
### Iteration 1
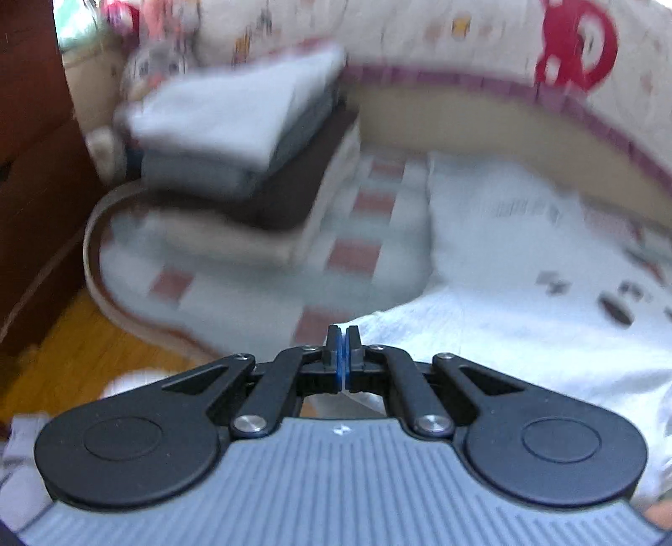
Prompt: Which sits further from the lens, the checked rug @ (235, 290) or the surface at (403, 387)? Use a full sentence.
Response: Of the two, the surface at (403, 387) and the checked rug @ (235, 290), the farther is the checked rug @ (235, 290).

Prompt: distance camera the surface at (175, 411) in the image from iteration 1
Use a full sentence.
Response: The distance between the camera and the surface at (175, 411) in the image from iteration 1 comes out to 2.4 in.


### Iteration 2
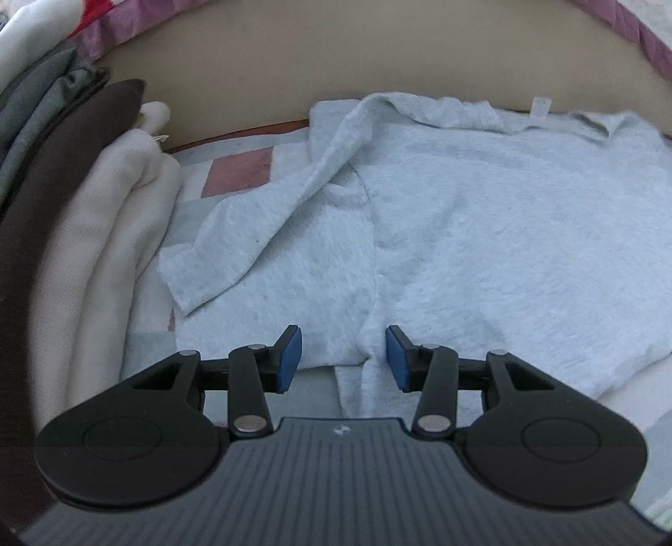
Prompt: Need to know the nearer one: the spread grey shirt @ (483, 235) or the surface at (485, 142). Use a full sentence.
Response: Comparing the spread grey shirt @ (483, 235) and the surface at (485, 142), the smaller distance from the camera belongs to the spread grey shirt @ (483, 235).


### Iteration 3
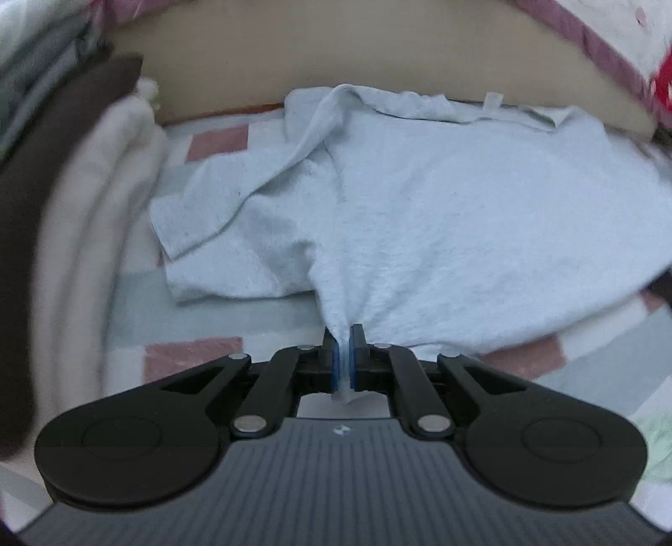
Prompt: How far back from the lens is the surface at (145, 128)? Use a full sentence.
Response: The z-distance from the camera to the surface at (145, 128) is 9.5 in.

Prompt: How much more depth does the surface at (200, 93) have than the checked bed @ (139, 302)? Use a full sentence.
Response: The surface at (200, 93) sits deeper in the scene than the checked bed @ (139, 302), by 4.5 in.

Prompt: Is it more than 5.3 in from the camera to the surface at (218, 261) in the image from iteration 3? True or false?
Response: true

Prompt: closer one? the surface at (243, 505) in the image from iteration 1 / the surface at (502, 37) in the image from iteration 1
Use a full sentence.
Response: The surface at (243, 505) in the image from iteration 1 and the surface at (502, 37) in the image from iteration 1 differ in depth, and the closer of them is the surface at (243, 505) in the image from iteration 1.

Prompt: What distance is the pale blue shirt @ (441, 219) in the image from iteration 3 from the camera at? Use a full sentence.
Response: The pale blue shirt @ (441, 219) in the image from iteration 3 lies at roughly 9.2 in from the camera.

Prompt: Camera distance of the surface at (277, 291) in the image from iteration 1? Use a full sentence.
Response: The range from the camera to the surface at (277, 291) in the image from iteration 1 is 15.8 in.

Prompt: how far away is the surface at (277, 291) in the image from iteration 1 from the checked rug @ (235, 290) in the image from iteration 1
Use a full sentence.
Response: From the checked rug @ (235, 290) in the image from iteration 1 to the surface at (277, 291) in the image from iteration 1 it is 2.3 in.

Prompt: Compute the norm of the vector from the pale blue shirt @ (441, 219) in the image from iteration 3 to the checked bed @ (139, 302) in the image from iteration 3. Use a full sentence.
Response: The direct distance between the pale blue shirt @ (441, 219) in the image from iteration 3 and the checked bed @ (139, 302) in the image from iteration 3 works out to 9.7 in.

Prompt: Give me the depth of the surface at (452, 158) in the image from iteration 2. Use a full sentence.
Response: The image puts the surface at (452, 158) in the image from iteration 2 at a depth of 10.5 in.

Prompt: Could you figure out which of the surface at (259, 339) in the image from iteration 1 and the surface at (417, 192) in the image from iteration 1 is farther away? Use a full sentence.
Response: Comparing the surface at (259, 339) in the image from iteration 1 with the surface at (417, 192) in the image from iteration 1, the object at greater depth is the surface at (417, 192) in the image from iteration 1.

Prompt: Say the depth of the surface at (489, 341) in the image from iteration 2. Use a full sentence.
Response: The surface at (489, 341) in the image from iteration 2 is at a depth of 6.7 in.

